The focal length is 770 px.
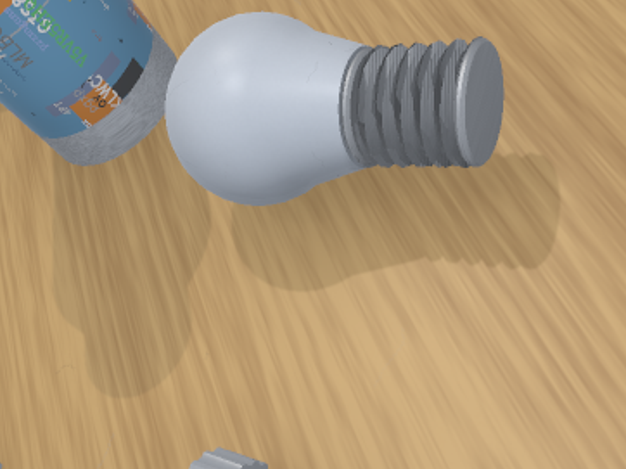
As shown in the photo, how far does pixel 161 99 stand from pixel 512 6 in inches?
4.03

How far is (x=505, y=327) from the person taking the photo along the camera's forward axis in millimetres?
158

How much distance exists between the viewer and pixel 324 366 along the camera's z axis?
17.0cm

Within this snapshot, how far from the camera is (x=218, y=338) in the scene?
0.611 feet

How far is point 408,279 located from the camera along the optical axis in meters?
0.173

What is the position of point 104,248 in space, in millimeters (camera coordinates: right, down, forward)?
(-61, 4, 220)

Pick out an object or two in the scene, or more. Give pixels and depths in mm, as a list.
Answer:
- bottle (7, 6): 193 mm
- bulb (324, 106): 163 mm

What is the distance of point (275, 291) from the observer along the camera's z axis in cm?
18.6

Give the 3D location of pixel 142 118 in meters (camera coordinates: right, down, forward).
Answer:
(-0.052, -0.035, 0.234)

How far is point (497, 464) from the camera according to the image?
5.71 inches

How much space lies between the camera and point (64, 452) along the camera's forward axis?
0.188 meters

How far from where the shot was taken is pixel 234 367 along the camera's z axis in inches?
7.08
